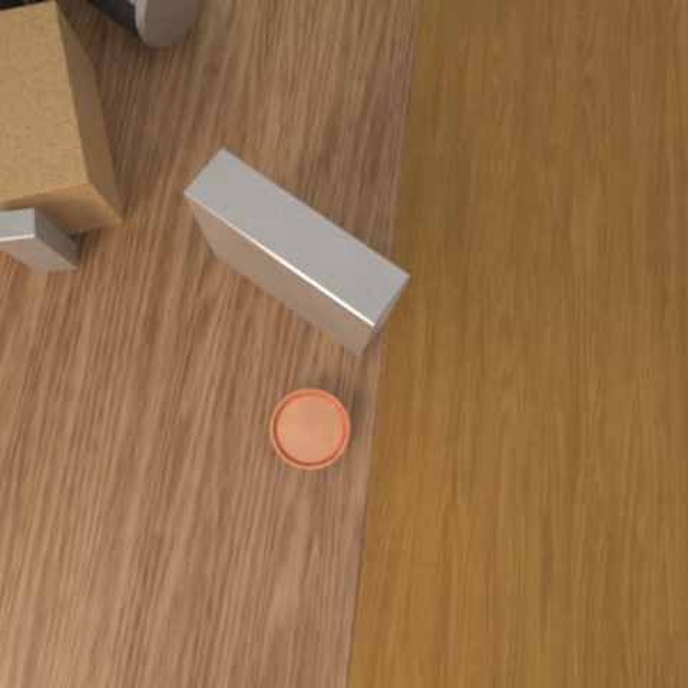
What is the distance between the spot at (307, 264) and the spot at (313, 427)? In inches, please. 5.3in.
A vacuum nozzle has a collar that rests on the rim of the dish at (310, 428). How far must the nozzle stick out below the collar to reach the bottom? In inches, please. 0.3in.
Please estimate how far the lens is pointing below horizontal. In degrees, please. 78°.
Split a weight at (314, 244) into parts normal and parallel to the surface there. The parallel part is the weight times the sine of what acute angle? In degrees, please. 0°.
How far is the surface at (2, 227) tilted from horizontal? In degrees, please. 0°.
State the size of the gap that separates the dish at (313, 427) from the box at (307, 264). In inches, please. 1.4in.
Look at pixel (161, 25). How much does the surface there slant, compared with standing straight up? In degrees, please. 0°.
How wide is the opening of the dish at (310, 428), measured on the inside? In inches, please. 2.1in.
